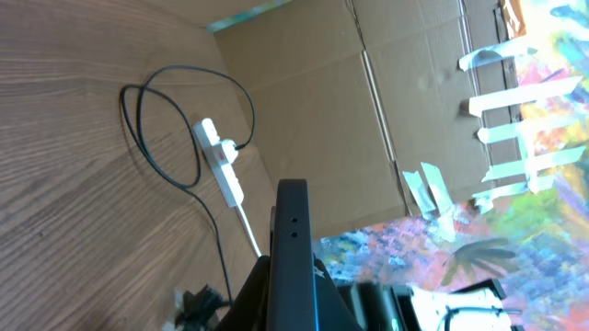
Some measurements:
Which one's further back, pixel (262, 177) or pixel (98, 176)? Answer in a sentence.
Between pixel (262, 177) and pixel (98, 176), the greater distance from the camera belongs to pixel (262, 177).
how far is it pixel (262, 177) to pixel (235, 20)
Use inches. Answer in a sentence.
The actual distance between pixel (262, 177) and pixel (235, 20) is close to 19.9 inches.
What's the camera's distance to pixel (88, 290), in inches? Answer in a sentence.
From the viewpoint of this photo, pixel (88, 290) is 12.0 inches away.
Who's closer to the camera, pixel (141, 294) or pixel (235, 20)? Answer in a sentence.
In the depth comparison of pixel (141, 294) and pixel (235, 20), the closer one is pixel (141, 294).
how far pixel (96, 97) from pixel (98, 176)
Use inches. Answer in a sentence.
The estimated distance from pixel (98, 176) to pixel (96, 97) is 4.4 inches.
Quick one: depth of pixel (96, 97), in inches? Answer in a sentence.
The depth of pixel (96, 97) is 15.4 inches.
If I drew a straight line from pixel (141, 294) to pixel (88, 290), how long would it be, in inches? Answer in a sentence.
The direct distance between pixel (141, 294) and pixel (88, 290) works out to 2.9 inches.
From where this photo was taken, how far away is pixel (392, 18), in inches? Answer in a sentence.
The depth of pixel (392, 18) is 35.3 inches.
